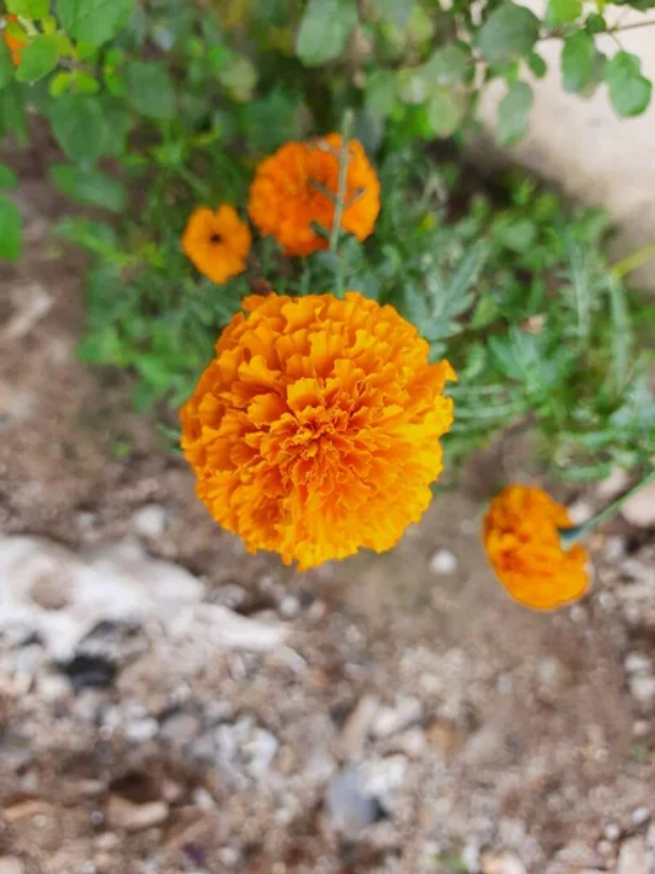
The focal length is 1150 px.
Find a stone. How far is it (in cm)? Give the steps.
Pixel: (350, 803)
Edge pixels: (342, 771), (357, 835)
Size in the image = √((357 − 342)² + (835 − 771)²) = 66 px
Physical size ≈ 2.8 cm
Depth = focal length × physical size ÷ size in the image = 1150 × 2.8 ÷ 66 = 48.8 cm
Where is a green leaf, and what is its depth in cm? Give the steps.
Pixel: (90, 188)
Edge pixels: (51, 172), (125, 203)
Size in the image = √((125 − 51)² + (203 − 172)²) = 80 px
Physical size ≈ 3.2 cm
Depth = focal length × physical size ÷ size in the image = 1150 × 3.2 ÷ 80 = 46.0 cm
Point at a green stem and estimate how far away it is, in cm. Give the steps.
Pixel: (341, 178)
Edge pixels: (334, 251), (350, 109)
Size in the image = √((350 − 334)² + (251 − 109)²) = 143 px
Physical size ≈ 4.7 cm
Depth = focal length × physical size ÷ size in the image = 1150 × 4.7 ÷ 143 = 37.8 cm
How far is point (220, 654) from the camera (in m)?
0.51
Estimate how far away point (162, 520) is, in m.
0.52
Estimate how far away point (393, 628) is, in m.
0.52
